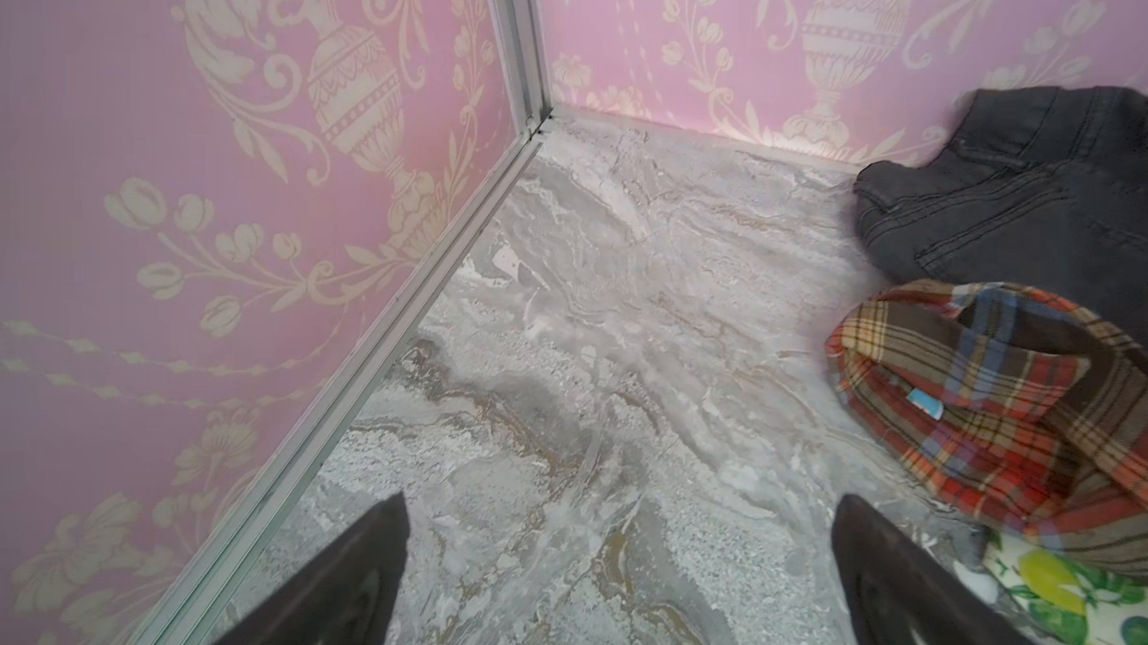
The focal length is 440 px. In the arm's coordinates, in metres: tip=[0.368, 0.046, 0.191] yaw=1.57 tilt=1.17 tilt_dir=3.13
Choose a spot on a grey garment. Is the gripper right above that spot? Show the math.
Grey garment: pixel (1081, 194)
Going straight down, the gripper lands at: (612, 609)
Gap right in the image ≈ 0.340 m
Gap up in the image ≈ 0.217 m
Image right, in the arm's axes = (cos(yaw), sin(yaw)) = (cos(1.57), sin(1.57)) = (0.001, 1.000)
Image up, in the arm's axes = (-sin(yaw), cos(yaw)) = (-1.000, 0.001)
Move = gap right × image right + gap up × image up = 0.340 × (0.001, 1.000) + 0.217 × (-1.000, 0.001) = (-0.217, 0.340) m
New position = tip + move = (0.368, 0.046) + (-0.217, 0.340) = (0.151, 0.386) m
Length of the move = √((-0.217)² + 0.340²) = 0.403 m
Lined up (within 0.02 m)? 0.403 ≥ 0.02, so no
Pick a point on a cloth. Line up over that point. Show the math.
Cloth: pixel (1068, 443)
Going straight down, the gripper lands at: (612, 609)
Gap right in the image ≈ 0.252 m
Gap up in the image ≈ 0.062 m
Image right, in the arm's axes = (cos(yaw), sin(yaw)) = (cos(1.57), sin(1.57)) = (0.001, 1.000)
Image up, in the arm's axes = (-sin(yaw), cos(yaw)) = (-1.000, 0.001)
Move = gap right × image right + gap up × image up = 0.252 × (0.001, 1.000) + 0.062 × (-1.000, 0.001) = (-0.062, 0.252) m
New position = tip + move = (0.368, 0.046) + (-0.062, 0.252) = (0.306, 0.298) m
Length of the move = √((-0.062)² + 0.252²) = 0.260 m
Lined up before moving (within 0.02 m)? 0.260 ≥ 0.02, so no
